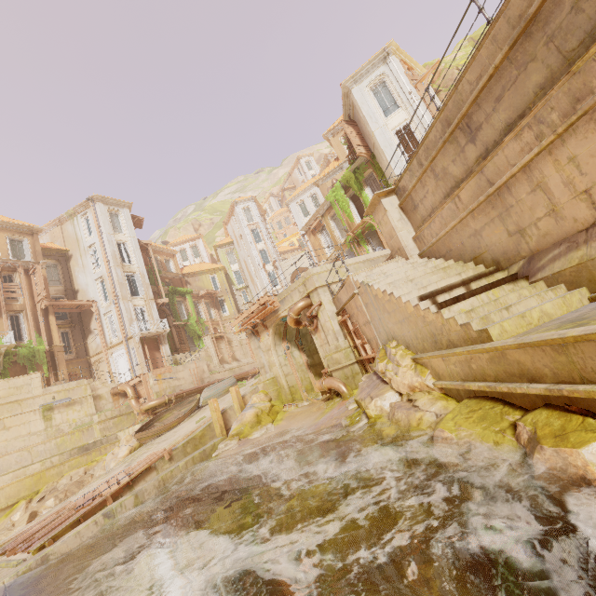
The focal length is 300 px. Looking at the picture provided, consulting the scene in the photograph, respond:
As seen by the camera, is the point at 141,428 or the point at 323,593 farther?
the point at 141,428

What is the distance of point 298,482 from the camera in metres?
7.76

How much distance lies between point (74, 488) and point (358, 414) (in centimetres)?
1680

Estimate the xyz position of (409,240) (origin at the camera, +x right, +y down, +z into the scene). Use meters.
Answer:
(4.18, -2.15, 11.19)

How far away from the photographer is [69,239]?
1278 inches

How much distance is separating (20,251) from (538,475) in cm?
3837

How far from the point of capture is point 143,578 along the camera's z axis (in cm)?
609

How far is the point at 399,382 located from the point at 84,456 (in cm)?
2039

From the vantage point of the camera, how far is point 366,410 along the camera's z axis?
8.98m

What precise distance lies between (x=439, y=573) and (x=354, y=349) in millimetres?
10304

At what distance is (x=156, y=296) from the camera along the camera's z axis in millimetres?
35375

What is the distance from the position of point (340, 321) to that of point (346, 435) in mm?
5603

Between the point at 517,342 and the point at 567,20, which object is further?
the point at 567,20

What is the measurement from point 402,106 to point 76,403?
99.5ft

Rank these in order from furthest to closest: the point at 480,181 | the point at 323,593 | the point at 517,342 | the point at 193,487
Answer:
the point at 193,487 → the point at 480,181 → the point at 517,342 → the point at 323,593

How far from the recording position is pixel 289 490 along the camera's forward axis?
297 inches

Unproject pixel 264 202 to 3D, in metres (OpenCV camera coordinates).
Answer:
(-8.81, -24.74, 77.25)

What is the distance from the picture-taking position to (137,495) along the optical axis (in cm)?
1092

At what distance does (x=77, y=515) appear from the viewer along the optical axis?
32.9 feet

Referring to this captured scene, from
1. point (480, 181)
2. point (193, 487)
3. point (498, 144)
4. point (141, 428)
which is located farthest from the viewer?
point (141, 428)

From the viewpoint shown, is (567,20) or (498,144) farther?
(498,144)

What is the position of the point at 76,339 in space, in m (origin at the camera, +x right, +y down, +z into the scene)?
(-22.03, 4.13, 29.69)

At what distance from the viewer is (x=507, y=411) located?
508 cm
